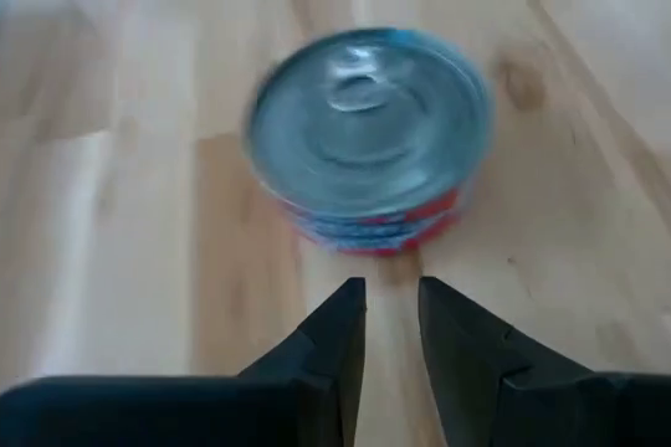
Up/down to aim the gripper at the silver-lidded can (camera frame) ... up
